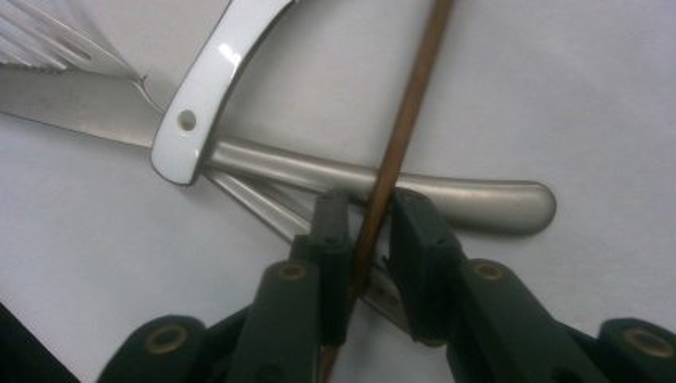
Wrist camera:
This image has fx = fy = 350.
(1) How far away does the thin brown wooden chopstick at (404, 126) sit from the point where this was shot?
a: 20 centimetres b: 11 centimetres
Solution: b
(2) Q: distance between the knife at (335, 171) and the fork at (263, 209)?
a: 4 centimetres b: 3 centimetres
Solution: b
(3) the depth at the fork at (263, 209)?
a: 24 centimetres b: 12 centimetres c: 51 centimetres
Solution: b
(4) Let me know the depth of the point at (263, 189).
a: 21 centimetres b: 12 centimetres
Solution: b
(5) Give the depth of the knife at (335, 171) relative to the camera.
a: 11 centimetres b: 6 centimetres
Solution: a
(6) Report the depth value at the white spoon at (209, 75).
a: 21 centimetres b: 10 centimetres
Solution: b
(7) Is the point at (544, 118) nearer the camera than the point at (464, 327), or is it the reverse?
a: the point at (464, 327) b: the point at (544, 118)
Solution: a
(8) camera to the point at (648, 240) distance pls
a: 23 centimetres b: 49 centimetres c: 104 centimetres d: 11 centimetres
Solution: d
